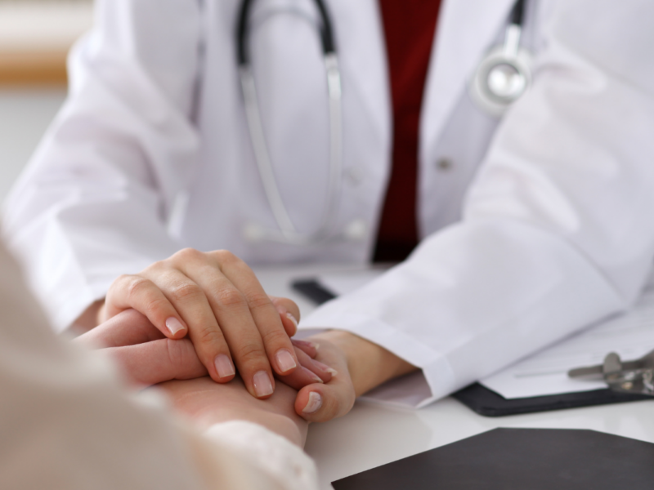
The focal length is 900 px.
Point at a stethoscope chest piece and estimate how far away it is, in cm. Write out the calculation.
Position in the image: (500, 80)
Endpoints: (479, 107), (525, 50)
Size in the image = sqrt((525 - 479)^2 + (107 - 50)^2) = 73 px
Actual size ≈ 4.5 cm
Distance from the camera = focal length * actual size / size in the image = 900 * 4.5 / 73 = 55.5 cm
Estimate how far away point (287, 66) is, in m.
0.569
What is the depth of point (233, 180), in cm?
58.5
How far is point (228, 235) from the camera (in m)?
0.596
